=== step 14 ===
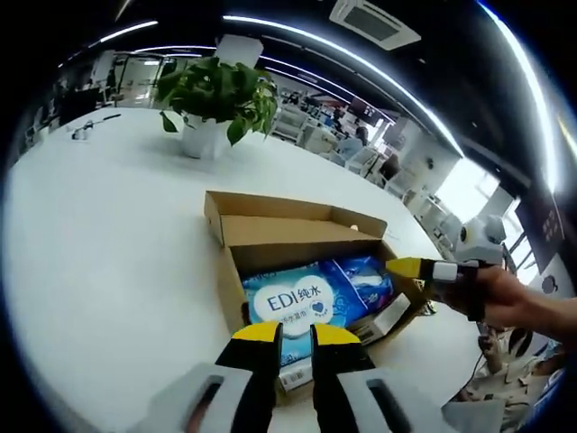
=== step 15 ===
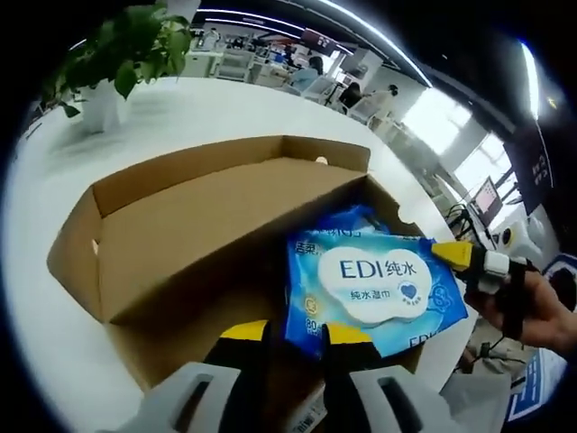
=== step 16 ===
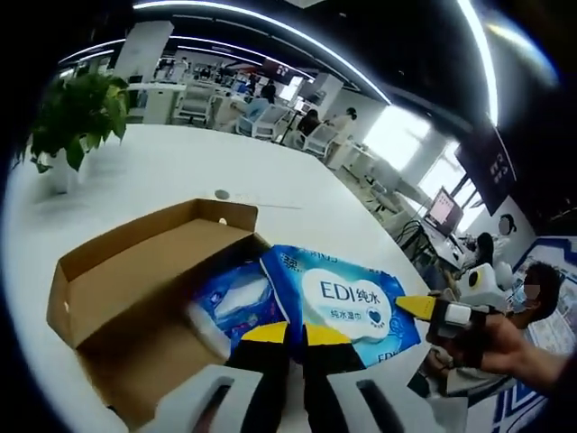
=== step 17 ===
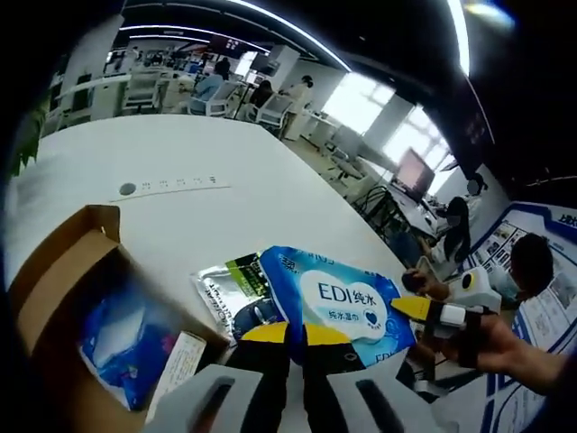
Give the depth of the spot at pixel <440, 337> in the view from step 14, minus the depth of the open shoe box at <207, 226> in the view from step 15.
8.7 inches.
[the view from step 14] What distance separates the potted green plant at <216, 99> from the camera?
12.3 inches.
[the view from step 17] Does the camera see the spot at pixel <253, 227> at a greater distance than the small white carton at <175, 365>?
Yes.
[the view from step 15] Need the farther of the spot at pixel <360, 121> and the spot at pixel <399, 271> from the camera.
The spot at pixel <360, 121>.
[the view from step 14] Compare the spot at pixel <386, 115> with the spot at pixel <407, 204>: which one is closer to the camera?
The spot at pixel <407, 204>.
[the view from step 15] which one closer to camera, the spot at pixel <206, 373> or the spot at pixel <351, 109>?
The spot at pixel <206, 373>.
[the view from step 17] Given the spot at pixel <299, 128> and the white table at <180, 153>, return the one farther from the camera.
The spot at pixel <299, 128>.
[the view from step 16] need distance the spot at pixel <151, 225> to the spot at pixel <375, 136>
209.8 inches.
